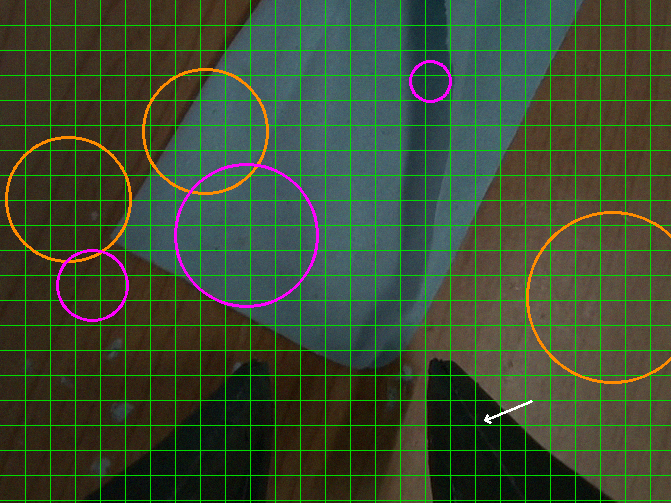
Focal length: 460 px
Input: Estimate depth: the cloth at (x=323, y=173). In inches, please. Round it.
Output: 4
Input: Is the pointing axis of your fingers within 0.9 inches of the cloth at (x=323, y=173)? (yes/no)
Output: No
